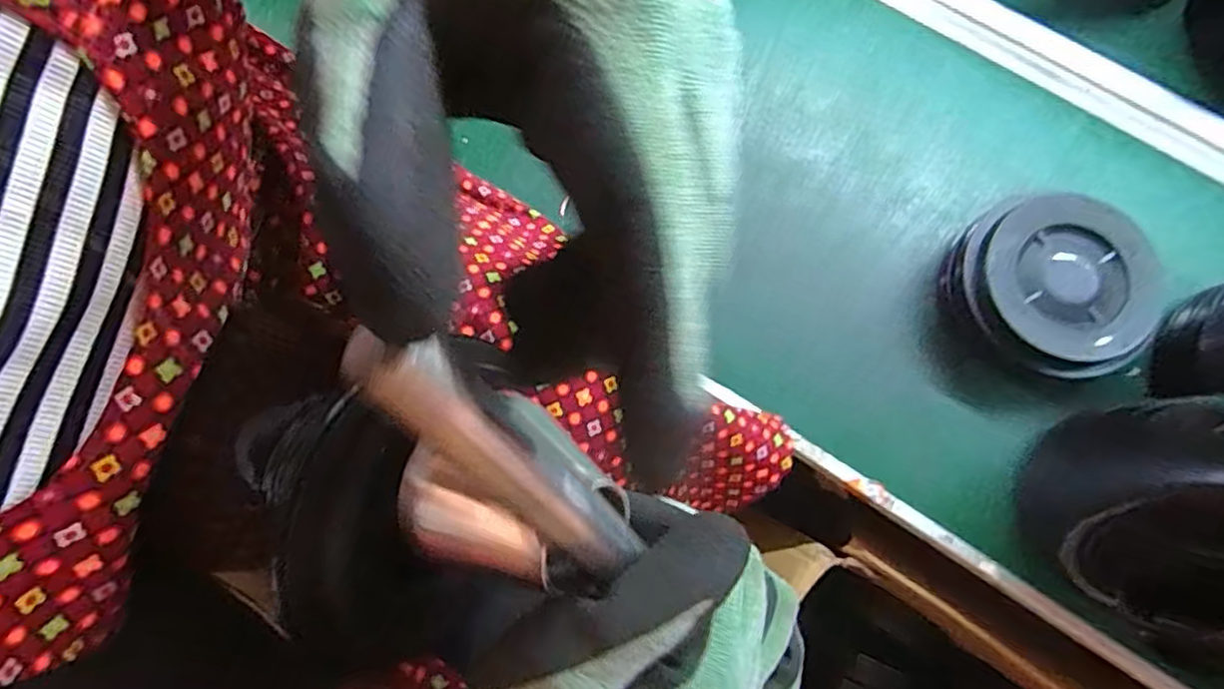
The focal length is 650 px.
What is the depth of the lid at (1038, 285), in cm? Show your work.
Edge pixels: (939, 285), (1163, 285)
True size: about 14.7 cm
Apparent size = 1163 - 939 = 224 px
Depth = focal length * true size / apparent size = 650 * 14.7 / 224 = 42.7 cm
